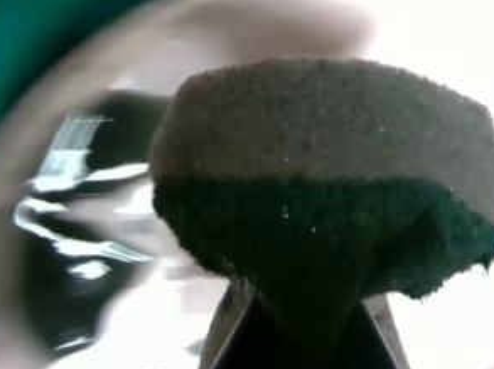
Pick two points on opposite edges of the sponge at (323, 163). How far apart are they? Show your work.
Real span ≈ 3.8 cm
Edge pixels: (263, 61), (398, 290)
Apparent span = √((398 − 263)² + (290 − 61)²) = 266 px
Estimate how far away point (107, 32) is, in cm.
10.9
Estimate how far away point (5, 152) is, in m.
0.117
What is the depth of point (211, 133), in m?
0.074
